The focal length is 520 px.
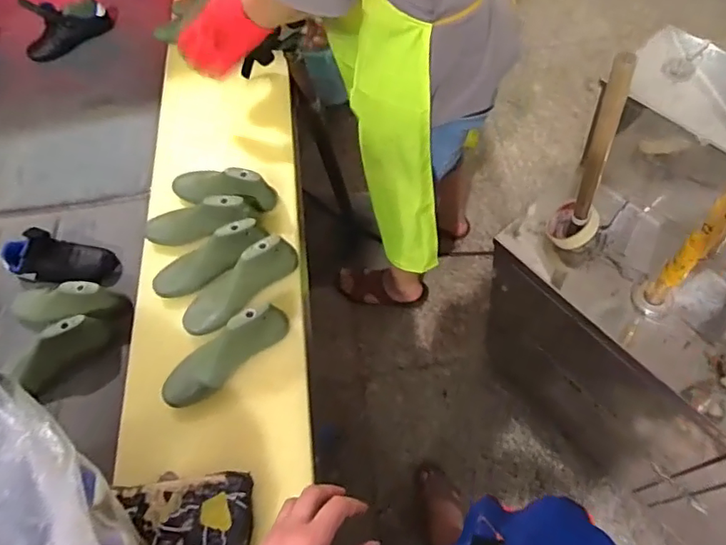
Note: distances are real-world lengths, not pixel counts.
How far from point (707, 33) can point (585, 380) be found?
5.394 feet

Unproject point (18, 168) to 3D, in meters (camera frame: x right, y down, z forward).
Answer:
(-0.709, -0.220, 1.148)

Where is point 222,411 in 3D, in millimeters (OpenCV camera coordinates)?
(-198, 197, 789)

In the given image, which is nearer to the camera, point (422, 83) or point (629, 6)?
point (422, 83)

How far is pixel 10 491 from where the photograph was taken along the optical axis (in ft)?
1.752

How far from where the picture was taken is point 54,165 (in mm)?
1201

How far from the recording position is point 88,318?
879 millimetres

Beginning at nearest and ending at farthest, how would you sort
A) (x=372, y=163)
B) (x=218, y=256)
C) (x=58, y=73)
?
(x=218, y=256), (x=372, y=163), (x=58, y=73)

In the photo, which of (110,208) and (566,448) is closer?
(110,208)

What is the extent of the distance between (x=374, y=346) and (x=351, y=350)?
6.7 cm

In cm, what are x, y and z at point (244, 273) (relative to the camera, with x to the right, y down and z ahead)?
(-17.5, 0.0, 80.8)

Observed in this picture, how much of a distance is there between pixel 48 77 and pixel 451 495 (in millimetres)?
1445

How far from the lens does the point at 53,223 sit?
111.6 cm

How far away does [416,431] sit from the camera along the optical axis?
1455mm

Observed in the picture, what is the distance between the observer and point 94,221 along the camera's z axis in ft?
3.493

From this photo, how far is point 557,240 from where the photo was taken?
2.830 ft

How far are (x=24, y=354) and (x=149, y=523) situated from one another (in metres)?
0.363

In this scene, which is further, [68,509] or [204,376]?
[204,376]

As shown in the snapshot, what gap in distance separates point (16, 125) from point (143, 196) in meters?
0.514

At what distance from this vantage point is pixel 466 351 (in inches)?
57.77

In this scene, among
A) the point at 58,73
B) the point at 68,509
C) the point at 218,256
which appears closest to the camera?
the point at 68,509

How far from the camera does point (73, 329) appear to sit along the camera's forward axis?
87.0 centimetres

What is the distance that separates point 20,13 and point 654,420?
185.3cm
